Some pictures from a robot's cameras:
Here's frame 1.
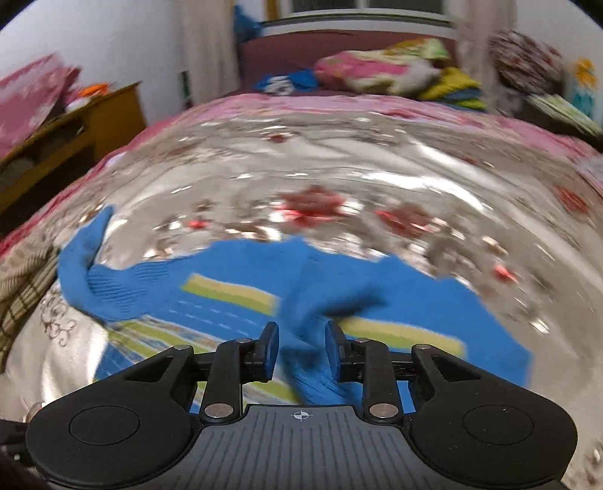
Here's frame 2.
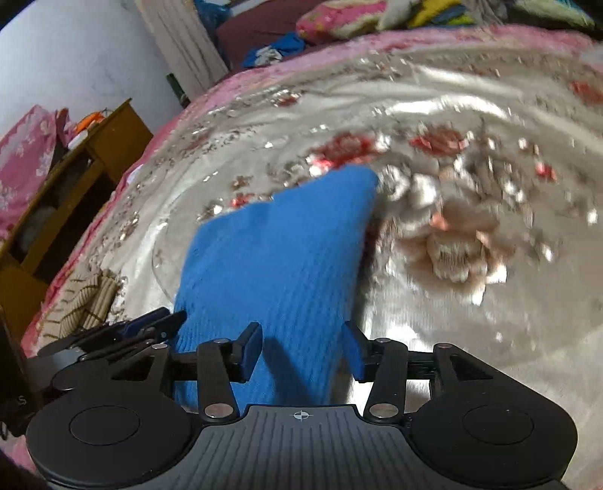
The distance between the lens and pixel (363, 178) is 0.260 m.
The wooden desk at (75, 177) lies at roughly 0.951 m from the camera.
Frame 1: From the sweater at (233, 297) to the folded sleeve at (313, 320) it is 0.082 m.
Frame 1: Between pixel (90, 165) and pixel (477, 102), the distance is 2.088 m.
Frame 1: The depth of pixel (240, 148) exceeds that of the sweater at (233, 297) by 0.301 m.
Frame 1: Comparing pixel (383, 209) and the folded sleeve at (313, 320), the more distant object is pixel (383, 209).
